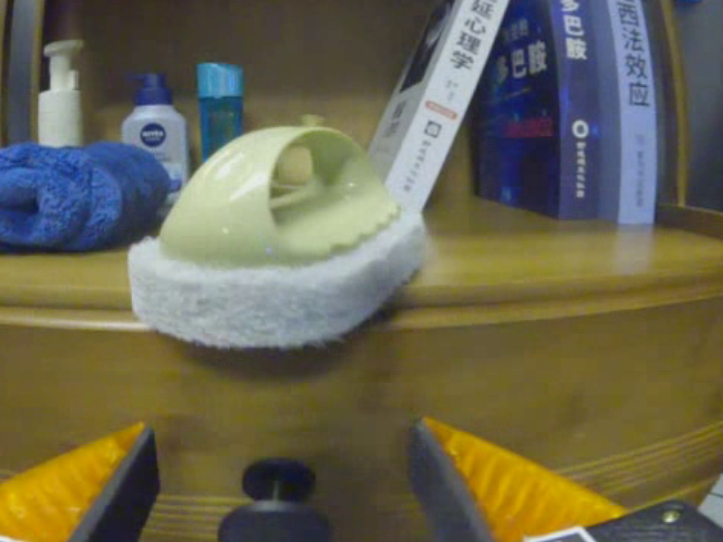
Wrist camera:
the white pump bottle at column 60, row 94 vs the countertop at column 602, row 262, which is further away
My answer is the white pump bottle.

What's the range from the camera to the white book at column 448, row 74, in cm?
About 32.3 cm from the camera.

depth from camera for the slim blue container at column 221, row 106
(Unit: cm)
Somewhere near 38.6 cm.

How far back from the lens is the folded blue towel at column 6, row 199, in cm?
The folded blue towel at column 6, row 199 sits about 19.5 cm away.

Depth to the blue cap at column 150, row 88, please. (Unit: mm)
Estimated at 389 mm.

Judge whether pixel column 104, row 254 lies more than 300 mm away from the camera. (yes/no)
no

